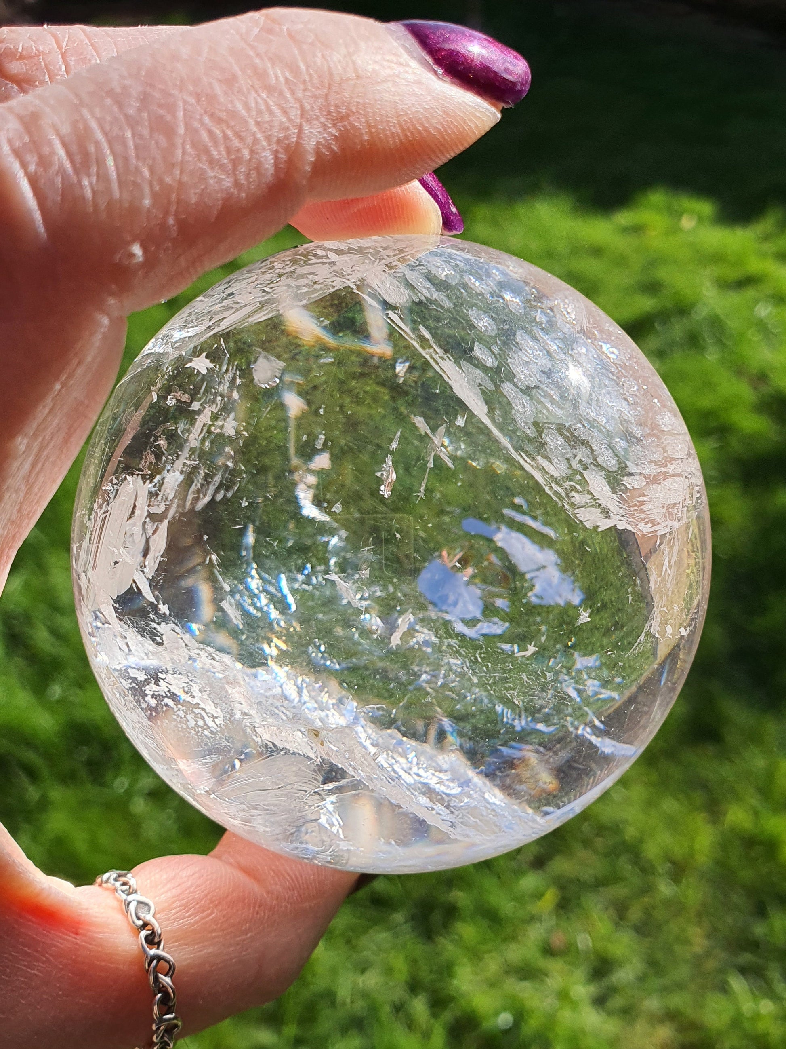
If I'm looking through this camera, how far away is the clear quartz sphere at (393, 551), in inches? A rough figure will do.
6 in
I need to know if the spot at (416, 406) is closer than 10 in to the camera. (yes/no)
yes
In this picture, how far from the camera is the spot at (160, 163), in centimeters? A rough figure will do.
13 cm
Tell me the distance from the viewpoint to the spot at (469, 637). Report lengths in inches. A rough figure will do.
6 in
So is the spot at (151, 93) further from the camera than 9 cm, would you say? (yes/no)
yes
